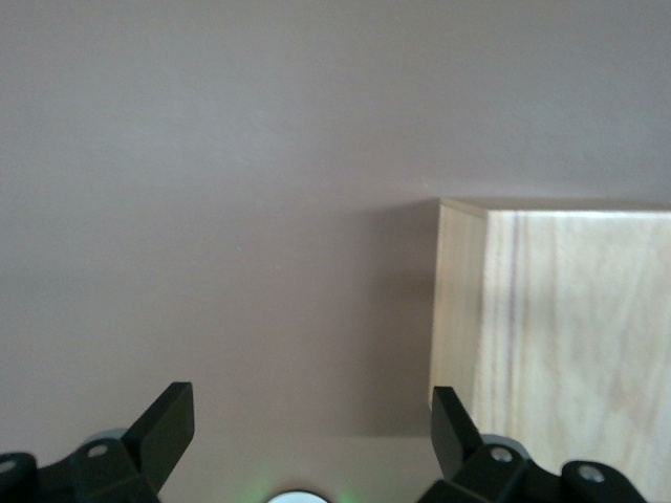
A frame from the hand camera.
Give me the range from the camera to the box at (566, 336). Roughly 432 millimetres
Given 800 millimetres, is the surface at (133, 146) nearer the camera than that? Yes
Which is closer: the surface at (547, 269), the surface at (297, 225)? The surface at (547, 269)
Need the farther of the surface at (555, 459) and the surface at (436, 134) from the camera. The surface at (436, 134)
distance from camera to the surface at (441, 284)? Roughly 609 millimetres
Estimate depth: the surface at (430, 75). Roughly 581 millimetres
